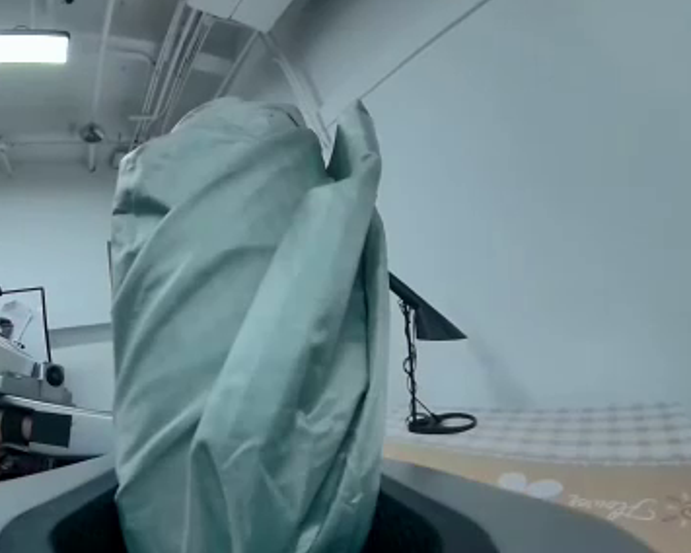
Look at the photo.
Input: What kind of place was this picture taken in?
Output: An indoor room with exposed ceiling pipes
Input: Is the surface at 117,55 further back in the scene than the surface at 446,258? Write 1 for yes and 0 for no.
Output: 1
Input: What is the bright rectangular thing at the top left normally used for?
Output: It is used to light up the room.
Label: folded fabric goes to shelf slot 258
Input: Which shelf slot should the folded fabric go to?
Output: The folded fabric should go to shelf slot 258.
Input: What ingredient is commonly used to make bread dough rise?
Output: Yeast
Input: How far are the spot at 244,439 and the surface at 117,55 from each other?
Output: 2.49 m
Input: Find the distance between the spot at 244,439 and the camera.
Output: 0.06 m
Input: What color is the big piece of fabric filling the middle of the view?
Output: Pale green
